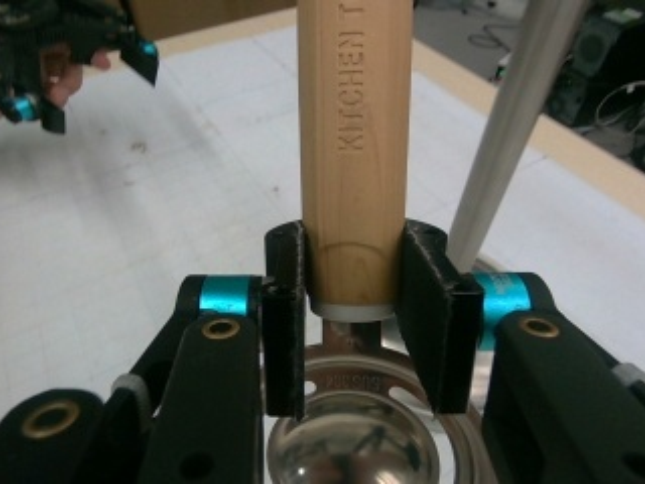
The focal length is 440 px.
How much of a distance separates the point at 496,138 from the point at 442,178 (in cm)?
22.2

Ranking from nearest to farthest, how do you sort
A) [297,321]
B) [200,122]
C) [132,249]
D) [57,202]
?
[297,321] → [132,249] → [57,202] → [200,122]

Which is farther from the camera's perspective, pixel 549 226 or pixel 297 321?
pixel 549 226

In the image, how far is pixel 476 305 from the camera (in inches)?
2.76

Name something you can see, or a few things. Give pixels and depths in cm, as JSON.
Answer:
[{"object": "ladle", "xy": [353, 152], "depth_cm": 8.8}]

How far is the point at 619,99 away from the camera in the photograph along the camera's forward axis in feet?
4.935

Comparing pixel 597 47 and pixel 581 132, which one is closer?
pixel 597 47

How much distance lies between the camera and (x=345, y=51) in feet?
0.279

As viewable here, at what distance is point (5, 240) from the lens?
34.9 cm

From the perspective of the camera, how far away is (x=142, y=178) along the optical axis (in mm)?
404

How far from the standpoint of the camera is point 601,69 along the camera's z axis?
1406mm

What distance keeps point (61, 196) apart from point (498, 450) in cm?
42.0

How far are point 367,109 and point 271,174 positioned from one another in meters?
0.329

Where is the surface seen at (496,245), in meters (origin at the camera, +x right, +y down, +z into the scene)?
(0.137, 0.002, 0.350)

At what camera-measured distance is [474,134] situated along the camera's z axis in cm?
45.2

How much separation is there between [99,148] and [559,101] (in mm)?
1604

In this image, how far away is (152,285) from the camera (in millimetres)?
321

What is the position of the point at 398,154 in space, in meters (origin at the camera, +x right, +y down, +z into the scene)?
(0.015, -0.018, 0.090)
